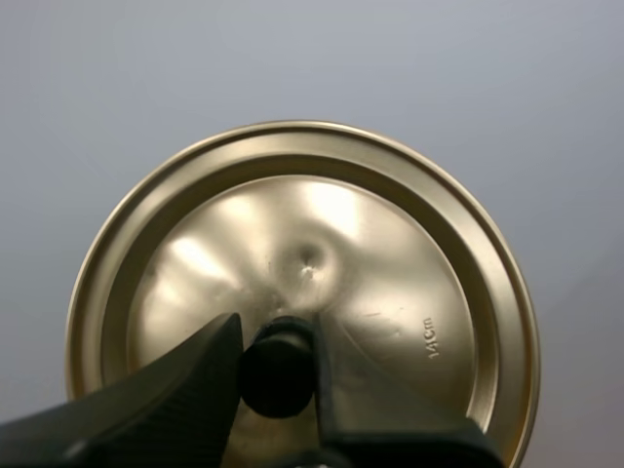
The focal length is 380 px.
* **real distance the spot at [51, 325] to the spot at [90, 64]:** 29.4 centimetres
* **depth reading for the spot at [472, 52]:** 38.7 centimetres
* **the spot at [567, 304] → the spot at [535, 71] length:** 26.5 centimetres
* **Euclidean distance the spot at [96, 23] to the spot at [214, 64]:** 11.7 centimetres
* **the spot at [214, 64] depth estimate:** 38.3 centimetres
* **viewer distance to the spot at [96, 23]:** 36.5 centimetres
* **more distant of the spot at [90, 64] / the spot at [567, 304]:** The spot at [567, 304]
